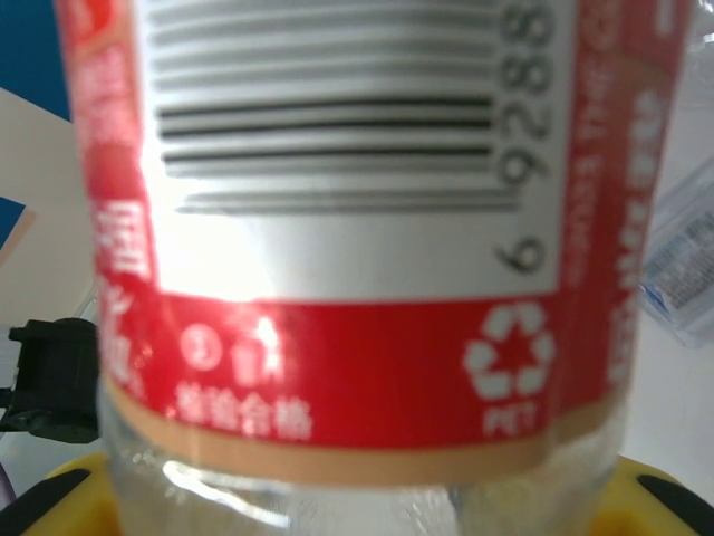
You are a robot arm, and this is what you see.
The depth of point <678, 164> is 22.5 centimeters.
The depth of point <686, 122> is 22.9 centimeters.
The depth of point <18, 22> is 44.8 centimeters.
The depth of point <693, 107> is 22.9 centimeters.
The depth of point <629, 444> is 20.3 centimeters.
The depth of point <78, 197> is 57.0 centimeters.
